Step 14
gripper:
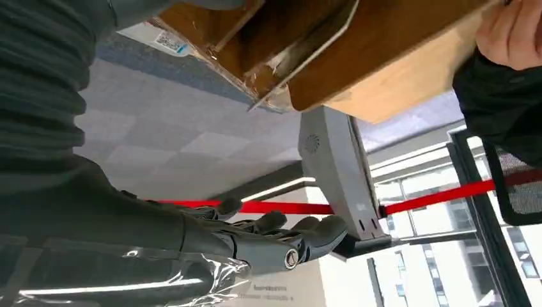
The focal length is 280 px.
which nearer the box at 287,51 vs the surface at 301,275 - the box at 287,51
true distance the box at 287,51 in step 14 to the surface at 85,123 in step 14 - 2.03 metres
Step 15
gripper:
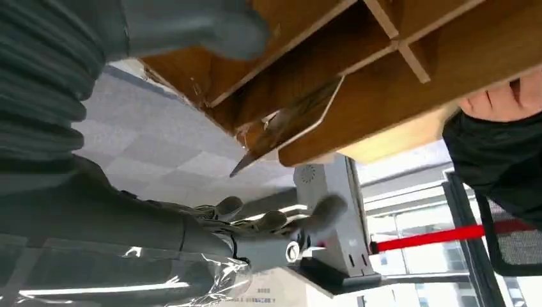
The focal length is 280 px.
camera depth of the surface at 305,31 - 0.11 metres
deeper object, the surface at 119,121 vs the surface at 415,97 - the surface at 119,121
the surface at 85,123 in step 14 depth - 1.77 metres
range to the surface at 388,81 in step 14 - 0.42 metres
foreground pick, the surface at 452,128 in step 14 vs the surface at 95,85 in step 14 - the surface at 95,85 in step 14
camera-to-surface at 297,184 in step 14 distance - 3.21 metres
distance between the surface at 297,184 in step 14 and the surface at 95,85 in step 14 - 2.26 metres
